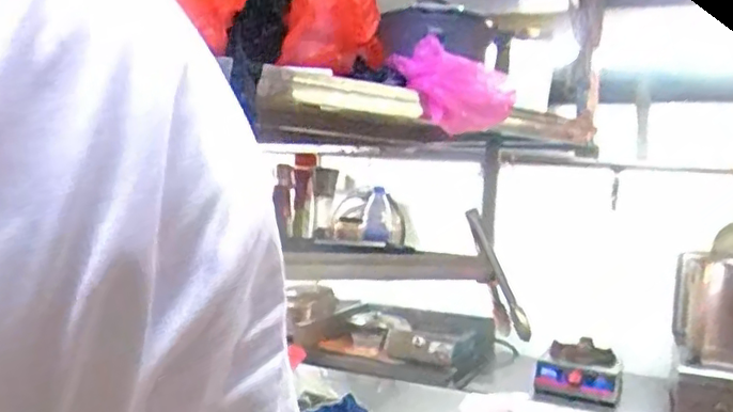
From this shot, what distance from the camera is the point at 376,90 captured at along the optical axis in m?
1.110

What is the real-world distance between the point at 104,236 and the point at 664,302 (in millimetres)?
2554

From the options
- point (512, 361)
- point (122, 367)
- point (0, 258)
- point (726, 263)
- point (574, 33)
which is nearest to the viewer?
point (0, 258)

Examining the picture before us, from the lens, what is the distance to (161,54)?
0.729 feet

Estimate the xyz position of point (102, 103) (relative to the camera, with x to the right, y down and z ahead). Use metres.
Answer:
(-0.081, -0.032, 0.206)

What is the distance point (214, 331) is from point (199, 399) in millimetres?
25

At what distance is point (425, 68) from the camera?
1.124m

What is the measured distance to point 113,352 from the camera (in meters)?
0.205

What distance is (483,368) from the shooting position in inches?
109.99

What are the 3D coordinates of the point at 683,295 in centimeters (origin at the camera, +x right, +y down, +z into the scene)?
(111.0, 31.3, 235.4)

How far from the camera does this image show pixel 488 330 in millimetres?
2888

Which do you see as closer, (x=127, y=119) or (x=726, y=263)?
(x=127, y=119)

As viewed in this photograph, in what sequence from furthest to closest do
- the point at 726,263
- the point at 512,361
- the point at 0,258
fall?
the point at 512,361, the point at 726,263, the point at 0,258

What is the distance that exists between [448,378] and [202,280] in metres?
2.123

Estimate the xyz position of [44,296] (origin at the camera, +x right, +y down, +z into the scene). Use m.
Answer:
(-0.093, 0.026, 0.193)

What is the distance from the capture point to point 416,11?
121.5cm

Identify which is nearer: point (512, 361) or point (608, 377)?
point (608, 377)

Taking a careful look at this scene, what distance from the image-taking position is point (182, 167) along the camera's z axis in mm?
221

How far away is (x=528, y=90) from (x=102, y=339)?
1.260 metres

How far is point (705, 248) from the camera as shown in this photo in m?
2.375

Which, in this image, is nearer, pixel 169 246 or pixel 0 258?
pixel 0 258

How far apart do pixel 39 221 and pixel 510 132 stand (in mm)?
1257

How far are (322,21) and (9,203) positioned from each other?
920mm
